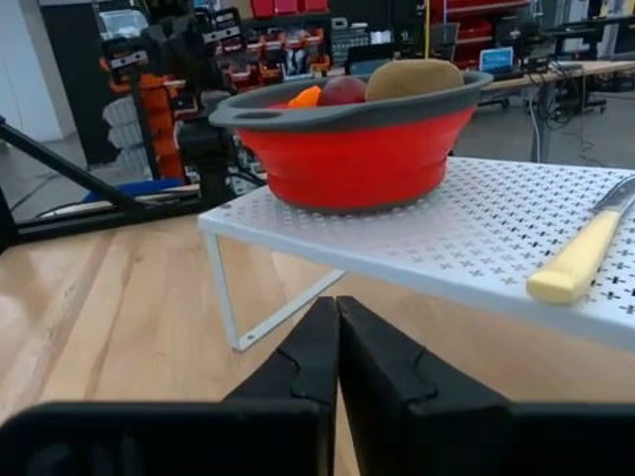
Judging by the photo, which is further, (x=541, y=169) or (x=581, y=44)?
(x=581, y=44)

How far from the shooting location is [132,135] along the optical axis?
2.838 meters

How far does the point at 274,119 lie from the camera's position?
0.233 m

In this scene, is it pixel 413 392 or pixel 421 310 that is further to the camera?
pixel 421 310

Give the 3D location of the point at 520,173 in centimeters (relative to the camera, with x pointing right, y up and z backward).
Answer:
(16.1, 5.1, -35.1)

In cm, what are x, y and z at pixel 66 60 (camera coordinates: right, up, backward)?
(-257.6, 182.9, -423.5)

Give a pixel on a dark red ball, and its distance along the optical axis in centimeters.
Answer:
[343, 90], 33.8 centimeters

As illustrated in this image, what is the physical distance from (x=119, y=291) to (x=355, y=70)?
82.95 inches

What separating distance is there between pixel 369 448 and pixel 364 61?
2506 millimetres

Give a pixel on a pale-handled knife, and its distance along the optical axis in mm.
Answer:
[581, 249], 207 mm

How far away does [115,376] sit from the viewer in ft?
1.239

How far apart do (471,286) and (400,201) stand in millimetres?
98

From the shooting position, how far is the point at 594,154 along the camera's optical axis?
339.3 centimetres

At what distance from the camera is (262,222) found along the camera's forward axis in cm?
31.3

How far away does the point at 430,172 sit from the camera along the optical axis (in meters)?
0.298

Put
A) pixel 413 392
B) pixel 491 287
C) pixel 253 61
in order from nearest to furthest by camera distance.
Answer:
pixel 413 392 → pixel 491 287 → pixel 253 61

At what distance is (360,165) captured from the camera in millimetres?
265

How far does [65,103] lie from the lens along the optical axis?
4.539 metres

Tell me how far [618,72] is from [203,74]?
2914mm
